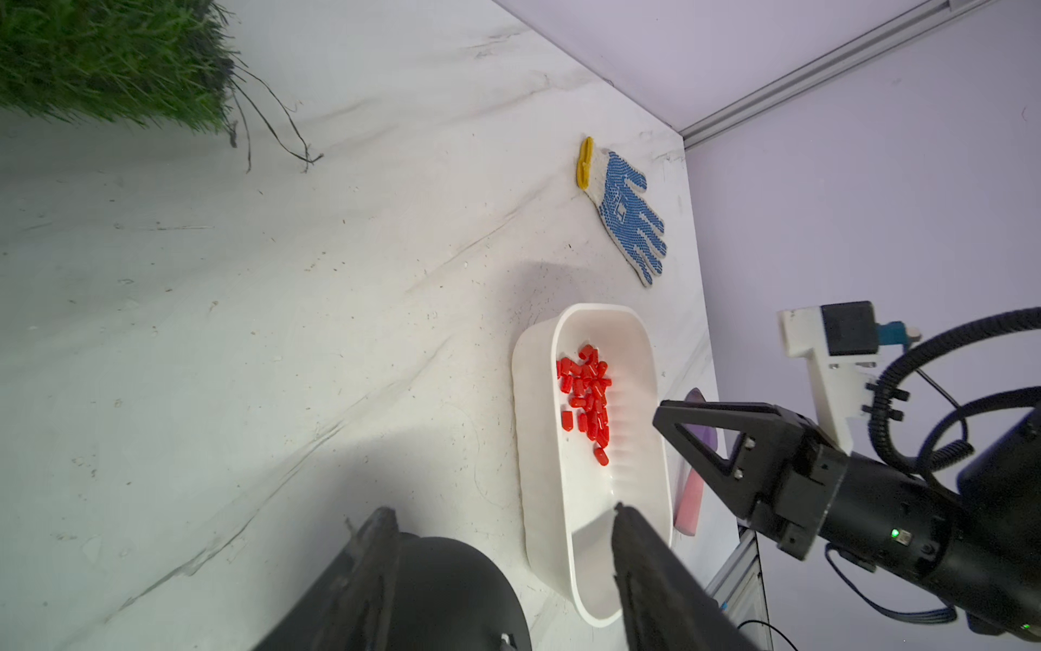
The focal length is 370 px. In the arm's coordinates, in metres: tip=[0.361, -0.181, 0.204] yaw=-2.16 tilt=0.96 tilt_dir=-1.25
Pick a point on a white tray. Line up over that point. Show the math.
White tray: at (551, 466)
Going straight down, the gripper lands at: (318, 464)
Gap right in the picture ≈ 0.156 m
Gap up in the picture ≈ -0.010 m
Picture right, in the arm's axes = (cos(yaw), sin(yaw)) = (cos(-2.16), sin(-2.16)) = (-0.556, -0.831)
Picture up, in the arm's axes = (-sin(yaw), cos(yaw)) = (0.831, -0.556)
Move = gap right × picture right + gap up × picture up = 0.156 × (-0.556, -0.831) + (-0.010) × (0.831, -0.556) = (-0.095, -0.124) m
Goal = tip + move = (0.361, -0.181) + (-0.095, -0.124) = (0.266, -0.305) m
Distance to move = √((-0.095)² + (-0.124)²) = 0.156 m
Lined up to begin with (within 0.02 m)? 0.156 ≥ 0.02, so no
